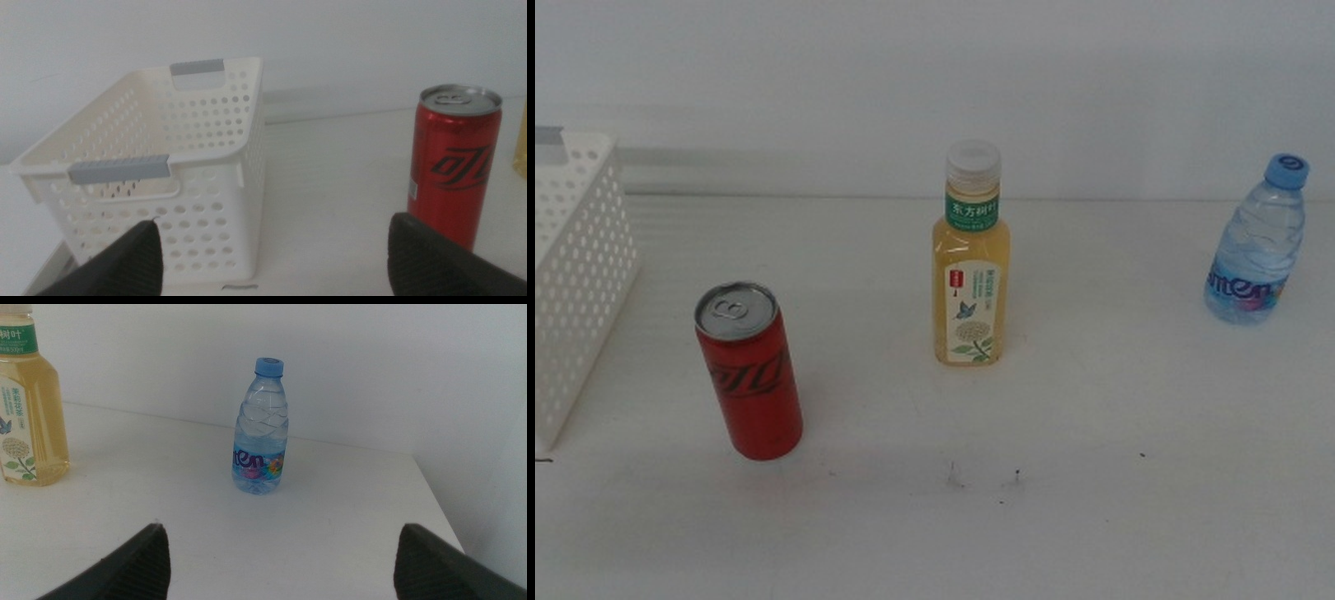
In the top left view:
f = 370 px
<question>Which side of the fingers is the red can at (x=452, y=164) on, and how far over (centimetres)?</question>
<answer>About 13.1 cm to the right.</answer>
<question>How far does the arm still need to advance before the fingertips are even with the red can at (x=452, y=164) (centimetres)?</question>
<answer>14.5 cm ahead.</answer>
